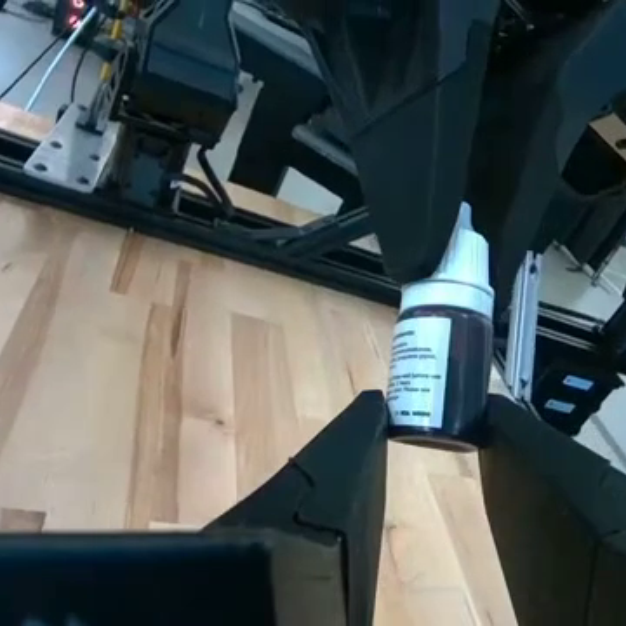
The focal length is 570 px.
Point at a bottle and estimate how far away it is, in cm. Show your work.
Position in the image: (442, 327)
Endpoints: (431, 445), (455, 225)
Size in the image = sqrt((455 - 431)^2 + (445 - 225)^2) = 221 px
True size: about 4.1 cm
Distance = focal length * true size / size in the image = 570 * 4.1 / 221 = 10.6 cm
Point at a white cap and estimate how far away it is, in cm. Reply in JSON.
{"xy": [458, 287], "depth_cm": 10.1}
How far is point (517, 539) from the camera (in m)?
0.08
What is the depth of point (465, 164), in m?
0.11
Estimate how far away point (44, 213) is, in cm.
43.1
